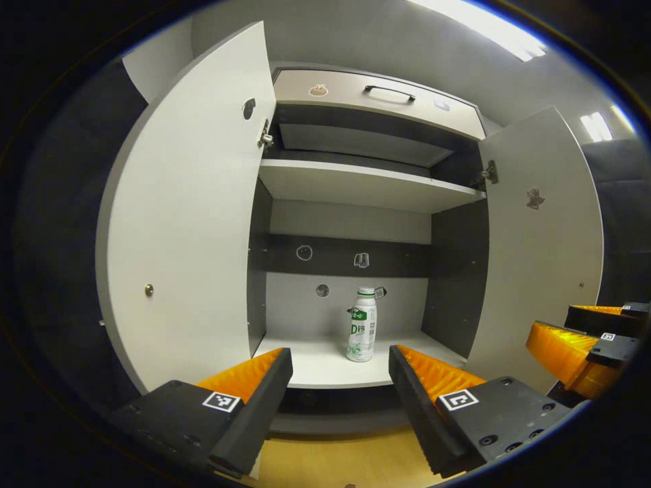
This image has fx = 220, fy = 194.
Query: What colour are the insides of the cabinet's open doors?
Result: White
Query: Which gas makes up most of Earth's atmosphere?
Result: Nitrogen
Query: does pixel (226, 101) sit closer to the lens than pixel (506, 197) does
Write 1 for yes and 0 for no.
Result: 1
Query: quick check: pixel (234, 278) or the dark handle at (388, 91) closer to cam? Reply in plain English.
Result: Pixel (234, 278) is nearer the lens.
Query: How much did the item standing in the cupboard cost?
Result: Can't tell from the photo
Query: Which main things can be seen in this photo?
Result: Open cabinet, bottle, gripper fingers, drawer with handle, stickers, ceiling lights
